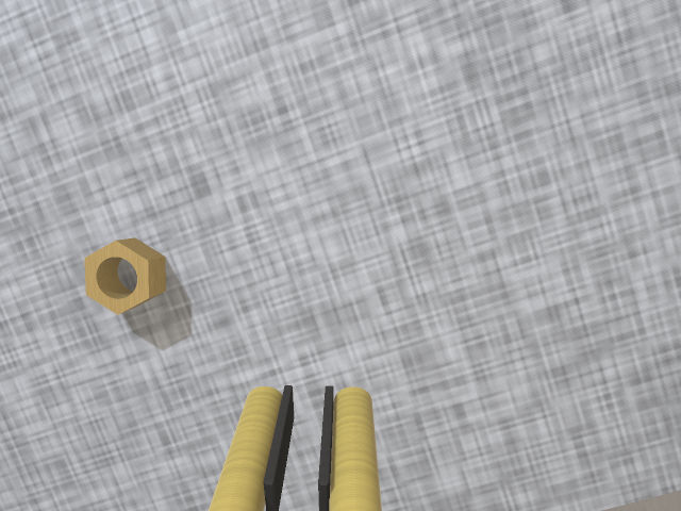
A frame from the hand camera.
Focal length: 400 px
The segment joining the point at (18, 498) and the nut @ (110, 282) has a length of 177 millimeters.
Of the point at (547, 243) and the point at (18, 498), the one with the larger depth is the point at (18, 498).
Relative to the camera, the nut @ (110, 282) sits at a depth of 244 millimeters.
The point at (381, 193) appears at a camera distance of 238 millimeters.
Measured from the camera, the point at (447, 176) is 234 millimeters away.
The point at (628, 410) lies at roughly 243 millimeters from the camera.
